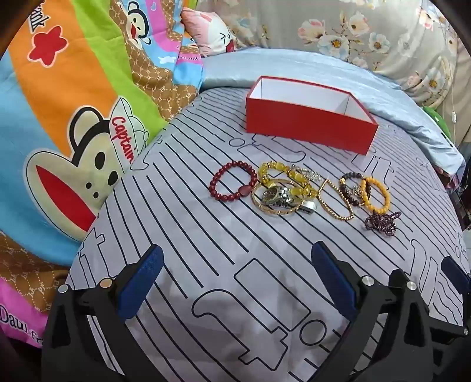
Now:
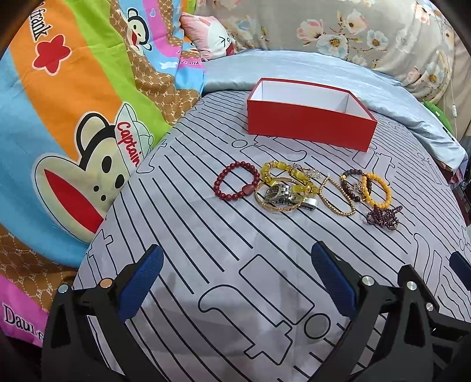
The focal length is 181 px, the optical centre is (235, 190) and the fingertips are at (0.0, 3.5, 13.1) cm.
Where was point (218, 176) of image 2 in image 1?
[214, 176]
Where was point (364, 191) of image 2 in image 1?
[363, 196]
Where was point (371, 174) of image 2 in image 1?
[371, 178]
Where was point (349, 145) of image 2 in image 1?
[348, 148]
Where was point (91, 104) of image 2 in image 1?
[85, 98]
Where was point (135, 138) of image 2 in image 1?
[130, 133]
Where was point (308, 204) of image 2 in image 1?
[306, 207]
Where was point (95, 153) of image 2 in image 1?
[88, 148]
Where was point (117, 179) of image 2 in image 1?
[110, 176]
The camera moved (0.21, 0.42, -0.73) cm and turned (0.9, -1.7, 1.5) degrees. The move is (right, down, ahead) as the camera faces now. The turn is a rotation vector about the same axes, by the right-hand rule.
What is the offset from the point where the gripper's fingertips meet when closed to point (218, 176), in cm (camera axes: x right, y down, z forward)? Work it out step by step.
Match in image 1: (214, 176)
Lens distortion: small
Without the rotation = (214, 176) rotated by (-0.9, 1.7, -1.5) degrees = (219, 179)
Disparity in y = 179 − 176 = 3 px, too small to triangulate
Depth by eye ≈ 24.6 cm
Right of the camera = (x − centre x) × depth ÷ focal length = (218 − 235) × 24.6 ÷ 181 = -2.3 cm
Down from the camera = (y − centre y) × depth ÷ focal length = (176 − 190) × 24.6 ÷ 181 = -1.9 cm
From the fingertips = (right, down, depth) − fingertips = (-2.3, -1.9, 24.6) − (0.0, 3.5, 13.1) = (-2.3, -5.4, 11.5) cm
If I closed now, would that point be between the fingertips? no
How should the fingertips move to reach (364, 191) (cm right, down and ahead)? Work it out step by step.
Match in image 1: (363, 196)
Lens distortion: too large to triangulate
Depth by eye ≈ 20.1 cm
Right of the camera ≈ 17.5 cm
Down from the camera ≈ 0.1 cm
From the fingertips = (right, down, depth) − fingertips = (17.5, 0.1, 20.1) − (0.0, 3.5, 13.1) = (17.5, -3.4, 7.0) cm
If I closed now, would that point be between the fingertips? no
